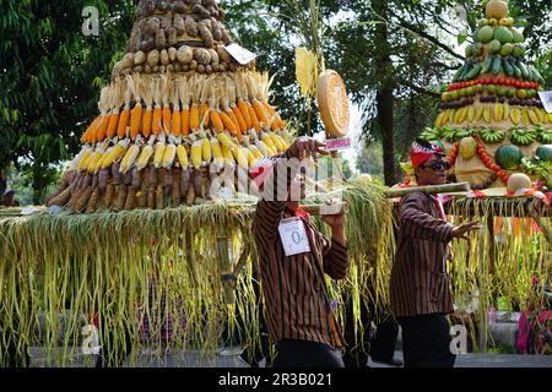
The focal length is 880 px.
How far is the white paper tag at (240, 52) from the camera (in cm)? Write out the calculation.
Edge pixels: (225, 46), (252, 61)
True size ≈ 19.9 cm
Apparent size = √((252 − 225)² + (61 − 46)²) = 31 px
Distance from the camera = focal length × true size / apparent size = 880 × 19.9 / 31 = 564.9 cm
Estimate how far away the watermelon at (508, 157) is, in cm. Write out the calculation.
Edge pixels: (494, 156), (523, 156)
True size ≈ 21.0 cm
Apparent size = 523 − 494 = 29 px
Distance from the camera = focal length × true size / apparent size = 880 × 21.0 / 29 = 637.2 cm
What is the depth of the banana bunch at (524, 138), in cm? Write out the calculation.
Edge pixels: (508, 134), (536, 139)
True size ≈ 20.7 cm
Apparent size = √((536 − 508)² + (139 − 134)²) = 28 px
Distance from the camera = focal length × true size / apparent size = 880 × 20.7 / 28 = 650.6 cm
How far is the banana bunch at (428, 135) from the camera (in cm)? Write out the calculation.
Edge pixels: (421, 131), (441, 138)
True size ≈ 16.8 cm
Apparent size = √((441 − 421)² + (138 − 131)²) = 21 px
Distance from the camera = focal length × true size / apparent size = 880 × 16.8 / 21 = 704.0 cm
